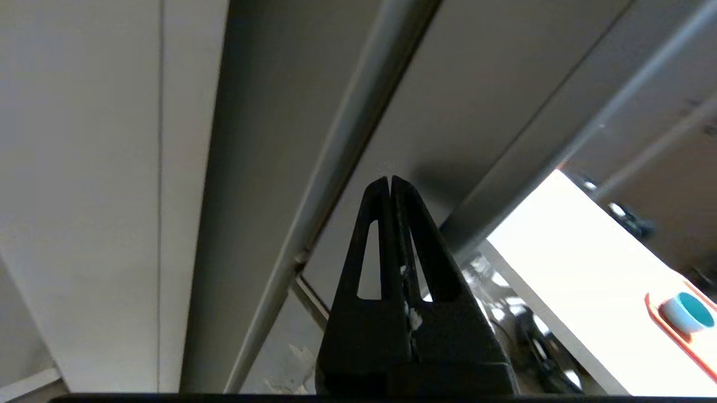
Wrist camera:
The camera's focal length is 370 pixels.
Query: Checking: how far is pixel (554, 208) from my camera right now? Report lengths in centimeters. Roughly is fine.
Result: 100cm
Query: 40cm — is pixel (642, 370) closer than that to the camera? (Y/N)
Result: N
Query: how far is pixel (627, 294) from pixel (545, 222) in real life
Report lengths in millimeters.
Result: 236mm
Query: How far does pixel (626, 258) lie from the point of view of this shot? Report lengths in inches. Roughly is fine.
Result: 37in
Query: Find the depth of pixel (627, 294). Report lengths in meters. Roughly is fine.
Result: 0.84m
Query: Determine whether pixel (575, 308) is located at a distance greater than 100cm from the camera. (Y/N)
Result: N
